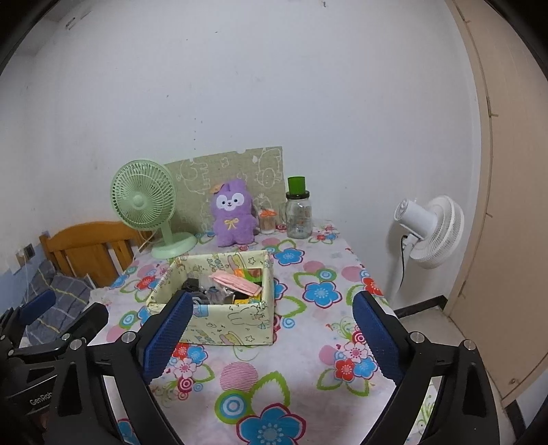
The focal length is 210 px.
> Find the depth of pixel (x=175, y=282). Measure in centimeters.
37.6 cm, roughly.
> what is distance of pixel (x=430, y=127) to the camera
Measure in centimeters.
63.1 cm, roughly.
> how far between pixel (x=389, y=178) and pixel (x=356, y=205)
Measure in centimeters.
The distance is about 18.6 cm.
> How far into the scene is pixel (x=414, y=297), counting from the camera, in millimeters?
Roughly 1025 mm.
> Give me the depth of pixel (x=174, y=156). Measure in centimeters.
66.6 cm.
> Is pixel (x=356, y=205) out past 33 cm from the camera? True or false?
true
